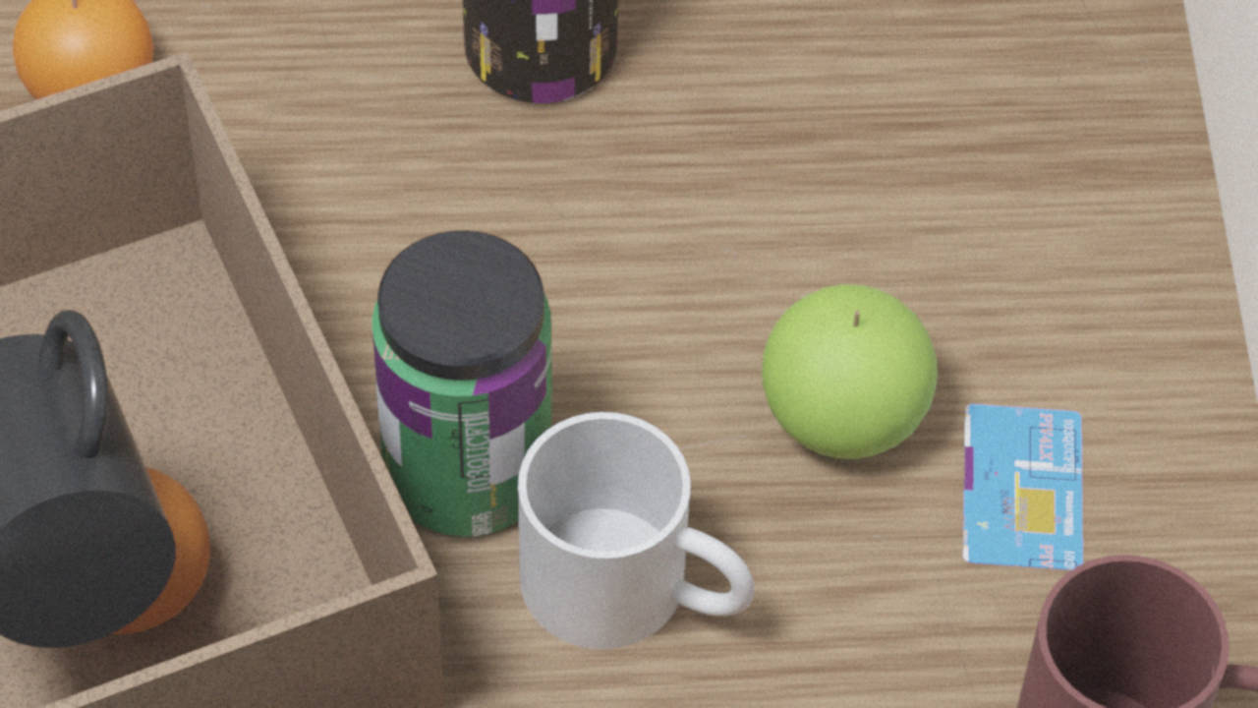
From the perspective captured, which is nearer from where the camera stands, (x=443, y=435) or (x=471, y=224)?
(x=443, y=435)

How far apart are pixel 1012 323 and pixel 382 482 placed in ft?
1.16

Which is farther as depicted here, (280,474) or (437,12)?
(437,12)

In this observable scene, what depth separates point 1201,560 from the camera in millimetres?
1471

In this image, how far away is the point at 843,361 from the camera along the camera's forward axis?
4.737 ft

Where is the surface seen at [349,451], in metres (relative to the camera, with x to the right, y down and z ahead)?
(-0.120, 0.042, 1.387)

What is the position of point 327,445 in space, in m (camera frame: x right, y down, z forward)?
(-0.133, 0.041, 1.436)

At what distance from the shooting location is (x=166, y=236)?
1559 millimetres

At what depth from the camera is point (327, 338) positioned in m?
1.53

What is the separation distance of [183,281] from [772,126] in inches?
11.87

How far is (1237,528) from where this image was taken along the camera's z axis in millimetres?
1481

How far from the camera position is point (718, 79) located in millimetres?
1625

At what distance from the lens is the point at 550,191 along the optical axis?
1.58 metres

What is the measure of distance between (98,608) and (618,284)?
1.121ft

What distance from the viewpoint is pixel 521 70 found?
158.7 cm

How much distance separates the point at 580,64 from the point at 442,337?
0.888 feet

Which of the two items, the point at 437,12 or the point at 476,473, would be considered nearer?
the point at 476,473
